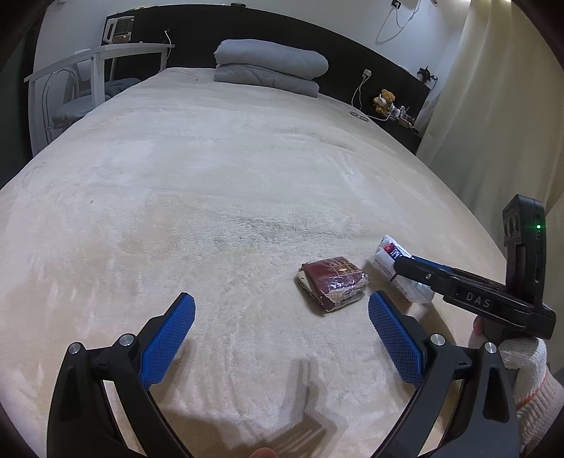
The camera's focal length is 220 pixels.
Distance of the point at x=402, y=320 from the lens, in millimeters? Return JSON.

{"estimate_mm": 83}

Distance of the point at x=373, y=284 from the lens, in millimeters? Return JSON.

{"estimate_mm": 227}

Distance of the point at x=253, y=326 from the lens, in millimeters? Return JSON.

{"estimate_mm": 169}

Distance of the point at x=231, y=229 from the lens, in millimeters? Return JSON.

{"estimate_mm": 221}

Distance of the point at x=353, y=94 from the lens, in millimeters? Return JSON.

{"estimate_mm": 1521}

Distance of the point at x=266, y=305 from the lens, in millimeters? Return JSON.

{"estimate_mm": 184}

